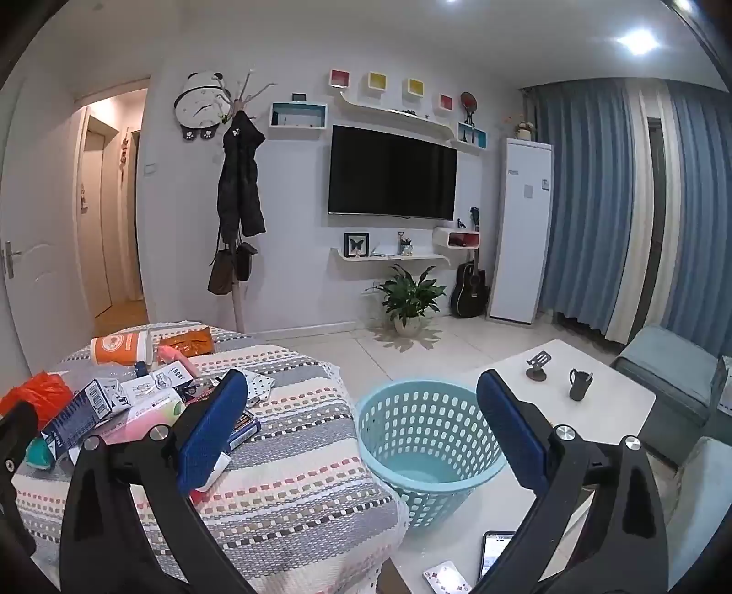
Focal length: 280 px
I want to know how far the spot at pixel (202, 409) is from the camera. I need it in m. 0.075 m
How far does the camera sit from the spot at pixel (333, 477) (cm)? 23.8 cm
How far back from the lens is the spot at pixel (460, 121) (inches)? 80.3 in
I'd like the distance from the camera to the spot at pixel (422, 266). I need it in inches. 90.4 in
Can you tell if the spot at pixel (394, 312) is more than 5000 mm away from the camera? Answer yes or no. No
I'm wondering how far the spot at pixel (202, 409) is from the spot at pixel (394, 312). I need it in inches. 78.7 in
